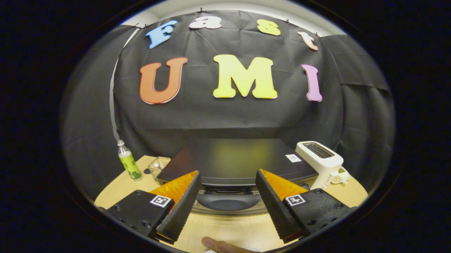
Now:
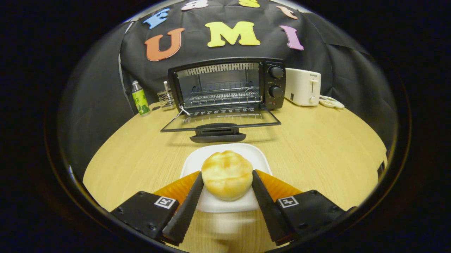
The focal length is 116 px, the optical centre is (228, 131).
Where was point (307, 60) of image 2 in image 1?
[321, 113]
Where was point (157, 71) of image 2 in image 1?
[151, 119]
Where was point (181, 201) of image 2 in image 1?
on the gripper
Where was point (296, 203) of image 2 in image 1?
on the gripper
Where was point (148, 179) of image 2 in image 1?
out of view
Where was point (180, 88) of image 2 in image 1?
hidden
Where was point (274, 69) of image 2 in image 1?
hidden
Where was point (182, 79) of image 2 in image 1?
hidden
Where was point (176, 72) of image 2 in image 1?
hidden
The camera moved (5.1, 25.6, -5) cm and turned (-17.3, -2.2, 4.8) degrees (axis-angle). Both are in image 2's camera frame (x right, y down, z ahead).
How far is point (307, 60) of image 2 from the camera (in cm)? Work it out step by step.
Match in image 1: (321, 113)
Lens distortion: too large to triangulate
Depth by eye: about 54.6 cm
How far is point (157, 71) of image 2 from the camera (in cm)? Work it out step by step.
Match in image 1: (151, 119)
Lens distortion: too large to triangulate
Depth by eye: about 55.1 cm
